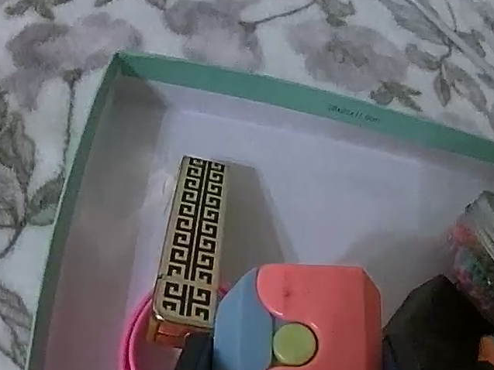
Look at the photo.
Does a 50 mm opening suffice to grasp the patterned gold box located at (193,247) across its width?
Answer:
Yes.
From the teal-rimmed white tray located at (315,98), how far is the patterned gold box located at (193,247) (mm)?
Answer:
97 mm.
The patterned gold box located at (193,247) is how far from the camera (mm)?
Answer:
159 mm.
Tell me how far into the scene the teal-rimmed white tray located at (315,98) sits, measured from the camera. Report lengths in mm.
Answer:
215 mm.
